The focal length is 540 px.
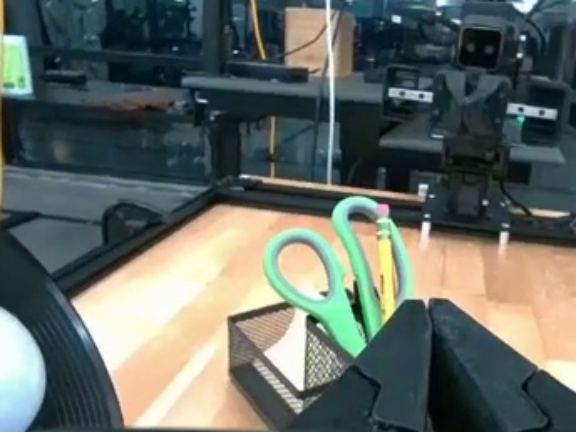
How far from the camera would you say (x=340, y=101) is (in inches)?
42.90

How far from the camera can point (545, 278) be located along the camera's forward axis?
604 mm

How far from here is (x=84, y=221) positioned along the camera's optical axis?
128.36 inches

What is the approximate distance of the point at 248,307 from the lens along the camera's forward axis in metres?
0.534

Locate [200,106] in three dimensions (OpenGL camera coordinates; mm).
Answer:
(-189, 242, -1247)

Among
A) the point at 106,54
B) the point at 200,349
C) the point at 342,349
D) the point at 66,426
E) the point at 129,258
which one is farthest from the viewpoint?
the point at 106,54

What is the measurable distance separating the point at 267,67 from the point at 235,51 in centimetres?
9.3

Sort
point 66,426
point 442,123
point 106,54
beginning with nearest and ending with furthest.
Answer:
point 66,426, point 442,123, point 106,54

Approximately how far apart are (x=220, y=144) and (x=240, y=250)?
0.791m

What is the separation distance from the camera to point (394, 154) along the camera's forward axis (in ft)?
3.552

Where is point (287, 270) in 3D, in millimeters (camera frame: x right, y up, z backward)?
(1, -62, -621)

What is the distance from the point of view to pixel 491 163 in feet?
2.312

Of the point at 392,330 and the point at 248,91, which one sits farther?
the point at 248,91

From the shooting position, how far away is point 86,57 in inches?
147.47

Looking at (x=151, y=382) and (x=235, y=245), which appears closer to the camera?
(x=151, y=382)

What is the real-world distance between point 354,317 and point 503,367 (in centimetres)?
23.2

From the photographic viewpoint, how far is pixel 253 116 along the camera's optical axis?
1.188m

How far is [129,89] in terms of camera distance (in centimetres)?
267.7

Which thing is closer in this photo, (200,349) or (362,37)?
(200,349)

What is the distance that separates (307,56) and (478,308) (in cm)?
92.6

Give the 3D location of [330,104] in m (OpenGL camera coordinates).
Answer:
(0.087, 0.221, -1.083)

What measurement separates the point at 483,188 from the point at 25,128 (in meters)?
3.818

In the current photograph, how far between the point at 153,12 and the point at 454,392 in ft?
12.922
